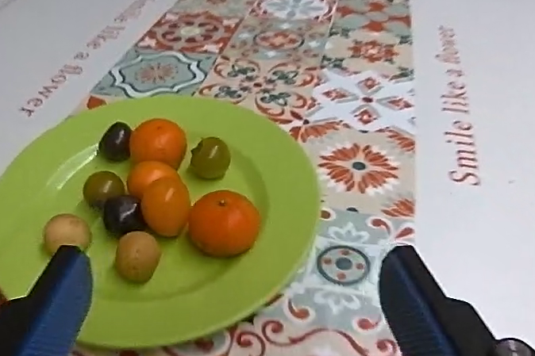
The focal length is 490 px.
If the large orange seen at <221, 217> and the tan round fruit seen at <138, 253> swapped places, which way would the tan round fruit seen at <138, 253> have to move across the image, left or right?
right

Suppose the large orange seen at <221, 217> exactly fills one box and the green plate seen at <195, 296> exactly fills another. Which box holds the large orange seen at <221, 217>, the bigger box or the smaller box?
the smaller box

